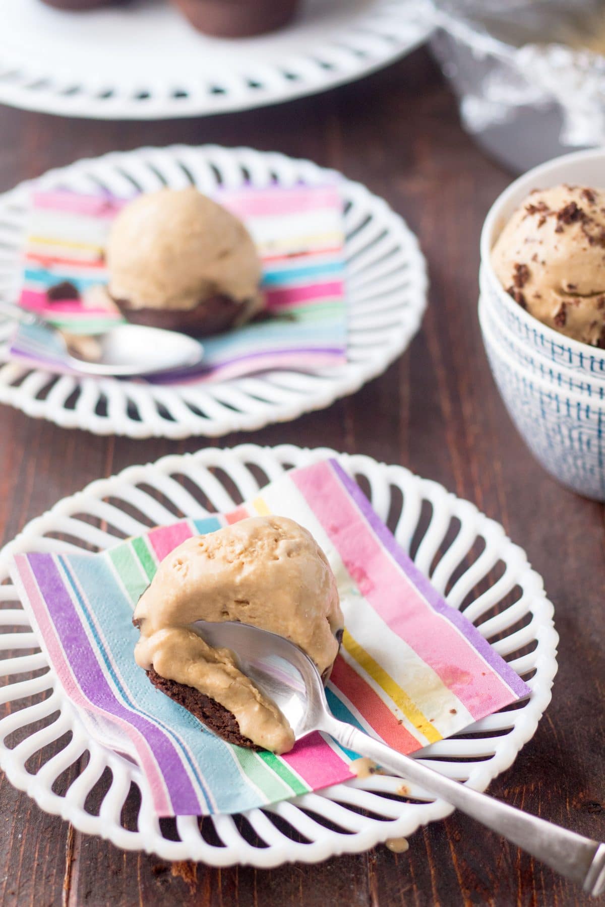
* **width of the chocolate cupcake at x=244, y=594 (centimetres):** 6.2
* **the chocolate cupcake at x=244, y=594 depth from viewpoint (centimetres):** 41.4
* **the brownie base at x=188, y=317 depth from viewpoint (centimetres):** 57.0
